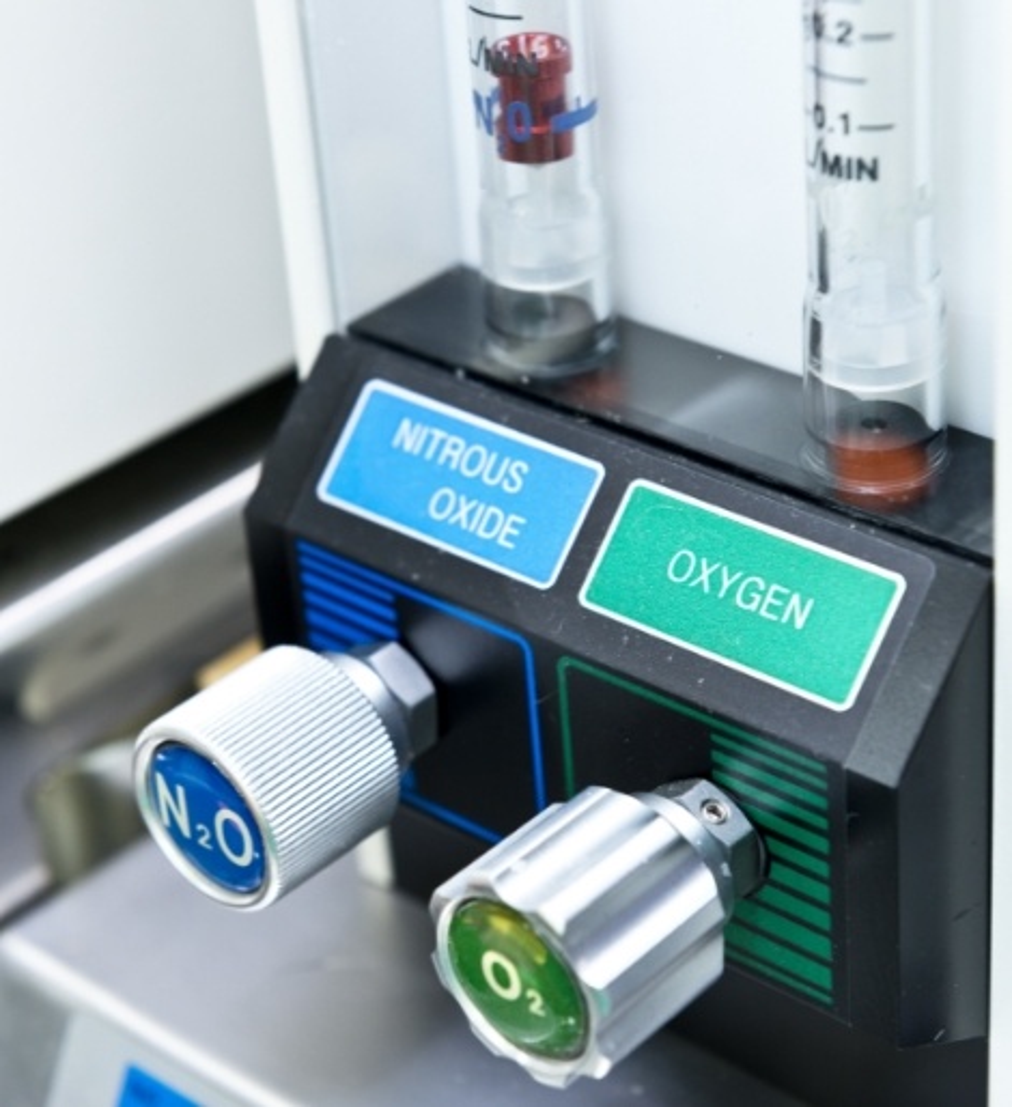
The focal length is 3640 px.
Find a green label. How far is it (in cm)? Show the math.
Location: (743, 593)
Edge pixels: (606, 541), (877, 645)
Size in the image = √((877 − 606)² + (645 − 541)²) = 290 px
Actual size ≈ 3.5 cm
Depth = focal length × actual size / size in the image = 3640 × 3.5 / 290 = 43.9 cm
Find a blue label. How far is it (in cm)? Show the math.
Location: (461, 483)
Edge pixels: (341, 440), (578, 526)
Size in the image = √((578 − 341)² + (526 − 440)²) = 252 px
Actual size ≈ 3.2 cm
Depth = focal length × actual size / size in the image = 3640 × 3.2 / 252 = 46.2 cm
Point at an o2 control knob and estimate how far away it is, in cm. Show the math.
Location: (595, 922)
Edge pixels: (470, 1021), (741, 815)
Size in the image = √((741 − 470)² + (1021 − 815)²) = 340 px
Actual size ≈ 4.0 cm
Depth = focal length × actual size / size in the image = 3640 × 4.0 / 340 = 42.8 cm
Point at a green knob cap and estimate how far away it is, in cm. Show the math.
Location: (515, 981)
Edge pixels: (457, 909), (578, 1056)
Size in the image = √((578 − 457)² + (1056 − 909)²) = 190 px
Actual size ≈ 2.2 cm
Depth = focal length × actual size / size in the image = 3640 × 2.2 / 190 = 42.1 cm
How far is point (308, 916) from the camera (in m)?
0.52
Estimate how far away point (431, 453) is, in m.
0.47
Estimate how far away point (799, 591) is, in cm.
43.3
